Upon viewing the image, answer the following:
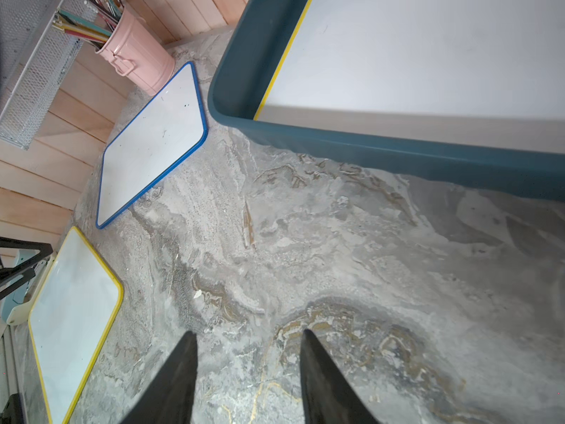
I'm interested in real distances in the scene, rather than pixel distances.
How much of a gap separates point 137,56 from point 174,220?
0.32m

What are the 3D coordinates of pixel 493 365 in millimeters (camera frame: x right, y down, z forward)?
(118, 81, 155)

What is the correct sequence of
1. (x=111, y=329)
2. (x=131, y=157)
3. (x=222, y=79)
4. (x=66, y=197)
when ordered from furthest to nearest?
(x=66, y=197), (x=131, y=157), (x=111, y=329), (x=222, y=79)

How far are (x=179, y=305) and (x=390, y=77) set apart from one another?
310 millimetres

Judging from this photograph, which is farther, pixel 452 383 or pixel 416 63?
pixel 416 63

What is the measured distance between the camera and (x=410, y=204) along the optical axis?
0.650 feet

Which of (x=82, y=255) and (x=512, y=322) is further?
(x=82, y=255)

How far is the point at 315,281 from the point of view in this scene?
211mm

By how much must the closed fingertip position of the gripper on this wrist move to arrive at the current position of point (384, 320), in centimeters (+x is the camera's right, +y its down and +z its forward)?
(8.4, 2.3, 8.7)

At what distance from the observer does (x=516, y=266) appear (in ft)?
0.54

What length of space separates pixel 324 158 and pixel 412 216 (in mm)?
88

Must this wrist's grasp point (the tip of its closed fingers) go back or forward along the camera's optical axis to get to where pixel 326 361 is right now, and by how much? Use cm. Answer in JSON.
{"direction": "back", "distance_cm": 1.7}

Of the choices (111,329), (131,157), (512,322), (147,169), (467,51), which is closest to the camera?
(512,322)

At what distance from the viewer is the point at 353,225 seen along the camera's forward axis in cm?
21.2

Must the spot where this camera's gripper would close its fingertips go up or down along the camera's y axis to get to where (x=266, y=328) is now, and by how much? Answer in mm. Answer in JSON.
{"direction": "down", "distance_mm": 49}

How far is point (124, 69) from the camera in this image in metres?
0.41

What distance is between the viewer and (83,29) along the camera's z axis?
13.56 inches

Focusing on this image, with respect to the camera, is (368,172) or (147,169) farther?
(147,169)

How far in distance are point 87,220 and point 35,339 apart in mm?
235

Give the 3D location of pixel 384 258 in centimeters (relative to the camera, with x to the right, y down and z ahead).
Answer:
(7.6, 3.3, 19.4)

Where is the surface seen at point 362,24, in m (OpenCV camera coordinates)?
(0.080, -0.178, 0.254)

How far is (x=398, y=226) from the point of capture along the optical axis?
19.7cm

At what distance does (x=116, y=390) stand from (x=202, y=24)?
0.59 meters

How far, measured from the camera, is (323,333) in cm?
19.6

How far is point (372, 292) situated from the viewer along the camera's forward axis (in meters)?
0.19

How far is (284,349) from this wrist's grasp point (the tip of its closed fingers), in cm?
12.6

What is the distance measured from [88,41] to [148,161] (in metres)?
0.22
